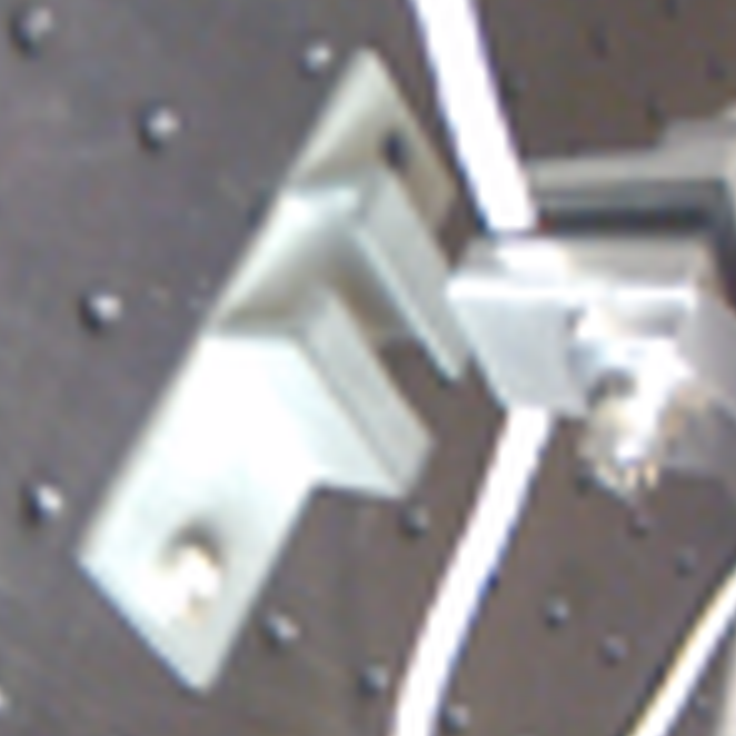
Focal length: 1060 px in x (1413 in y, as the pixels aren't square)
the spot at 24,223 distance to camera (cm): 16.2
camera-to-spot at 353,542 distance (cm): 20.5
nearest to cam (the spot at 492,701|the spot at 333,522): spot at 333,522
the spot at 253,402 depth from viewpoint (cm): 18.3
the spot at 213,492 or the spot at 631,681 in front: spot at 213,492
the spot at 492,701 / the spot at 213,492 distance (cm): 8.6
